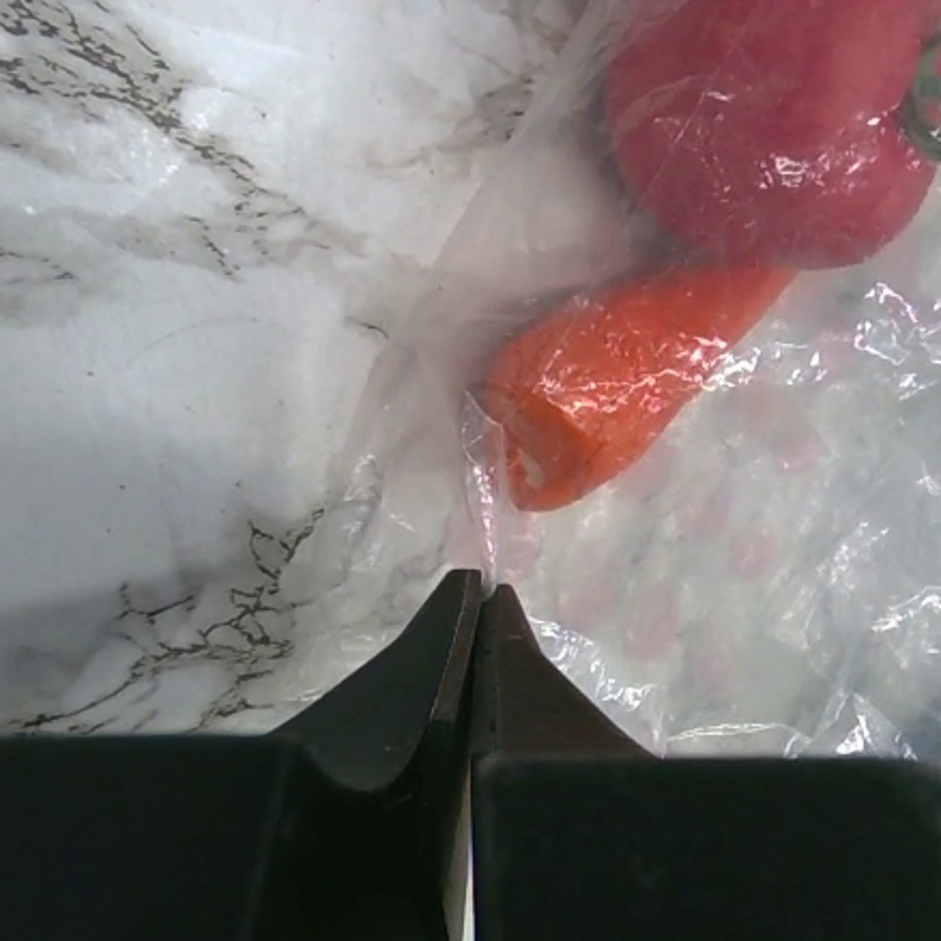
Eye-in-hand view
Set the gripper width for the orange plastic carrot near column 594, row 381: how wide is it?
3.0 centimetres
how long is the orange plastic carrot near column 594, row 381 actually, not in the image
6.0 centimetres
